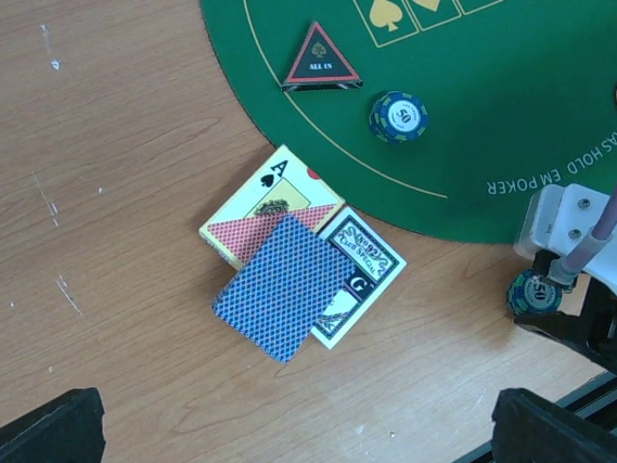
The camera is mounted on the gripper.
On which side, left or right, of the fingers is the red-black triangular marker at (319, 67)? right
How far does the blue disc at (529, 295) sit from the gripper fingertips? 11.8 in
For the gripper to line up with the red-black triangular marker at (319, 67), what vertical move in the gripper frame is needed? up: 2.8 in
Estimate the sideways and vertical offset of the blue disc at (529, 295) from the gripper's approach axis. right: 7.2 in, down: 3.6 in
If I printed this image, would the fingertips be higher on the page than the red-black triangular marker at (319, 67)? no
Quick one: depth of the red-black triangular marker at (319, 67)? 13.5 in
